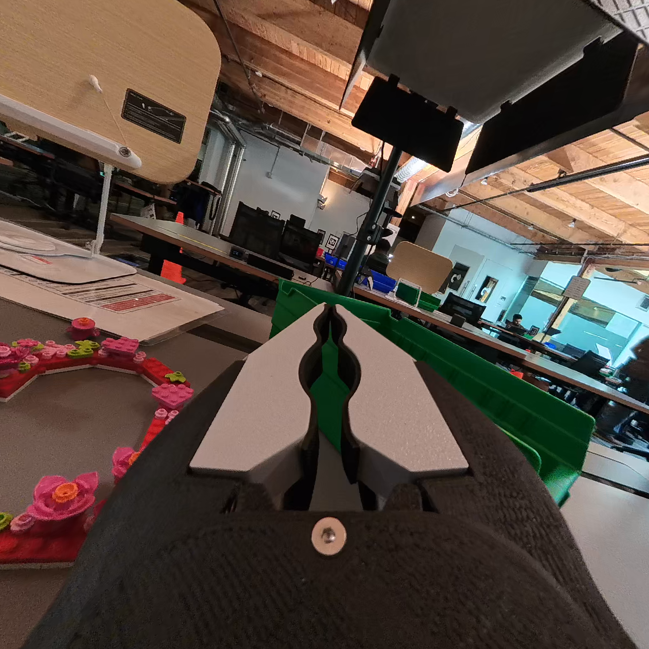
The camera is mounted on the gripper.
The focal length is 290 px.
<question>Out of the plastic-sleeved sheet near column 106, row 296 and point column 142, row 253, which is closer in?
A. the plastic-sleeved sheet near column 106, row 296 B. point column 142, row 253</question>
<answer>A.</answer>
<question>Out of point column 90, row 298 and point column 1, row 412, which is closer in?
A. point column 1, row 412 B. point column 90, row 298</question>
<answer>A.</answer>
<question>Out of point column 618, row 385 and point column 378, row 565, which is closer in?
A. point column 618, row 385 B. point column 378, row 565</question>
<answer>B.</answer>
<question>Please estimate how far the plastic-sleeved sheet near column 106, row 296 lies from point column 378, row 565.
A. 0.833 m B. 0.426 m</question>
<answer>B.</answer>
<question>What's the camera depth reading for point column 5, row 470?
A. 0.254 m B. 0.444 m C. 0.145 m</question>
<answer>C.</answer>
<question>Can you tell how far point column 130, row 458 is from the camera?
A. 0.065 m B. 0.144 m</question>
<answer>B.</answer>
